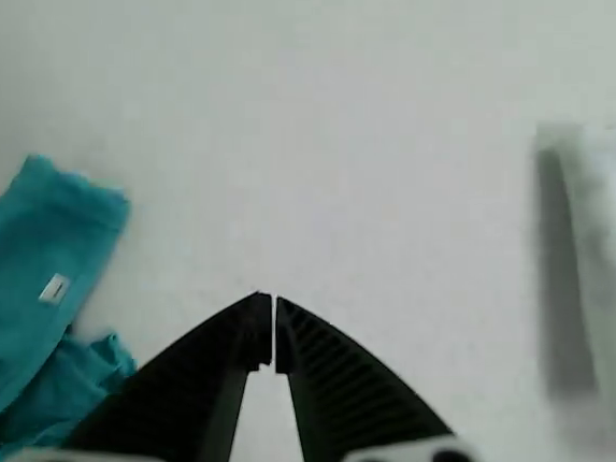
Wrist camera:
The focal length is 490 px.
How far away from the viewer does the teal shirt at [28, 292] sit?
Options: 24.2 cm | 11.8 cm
24.2 cm
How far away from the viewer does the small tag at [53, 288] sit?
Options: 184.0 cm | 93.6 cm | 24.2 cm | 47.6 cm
24.2 cm
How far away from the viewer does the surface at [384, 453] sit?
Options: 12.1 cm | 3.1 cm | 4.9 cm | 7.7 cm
7.7 cm
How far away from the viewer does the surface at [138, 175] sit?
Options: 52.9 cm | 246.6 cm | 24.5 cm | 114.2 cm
24.5 cm
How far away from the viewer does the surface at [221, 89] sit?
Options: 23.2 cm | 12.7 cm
23.2 cm
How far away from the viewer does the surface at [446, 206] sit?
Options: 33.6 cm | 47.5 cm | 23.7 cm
23.7 cm
